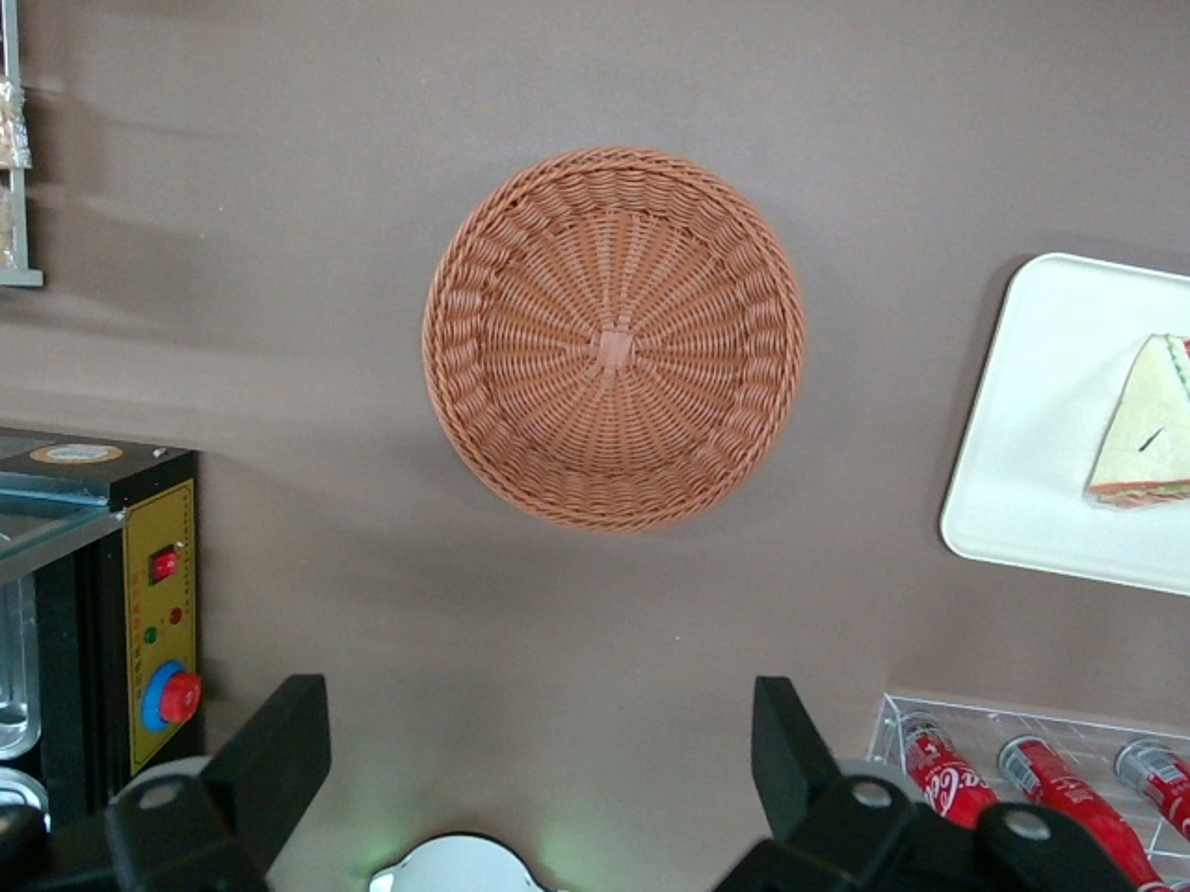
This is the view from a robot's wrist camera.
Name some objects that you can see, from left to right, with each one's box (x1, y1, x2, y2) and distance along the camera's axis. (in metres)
black and yellow oven: [0, 427, 203, 825]; 0.541 m
round wicker basket: [422, 147, 805, 531]; 0.594 m
clear plastic package: [868, 693, 1190, 883]; 0.681 m
red soda can: [900, 712, 998, 829]; 0.588 m
white rectangular tray: [941, 255, 1190, 595]; 0.597 m
red soda can: [998, 736, 1170, 892]; 0.637 m
sandwich: [1088, 334, 1190, 507]; 0.574 m

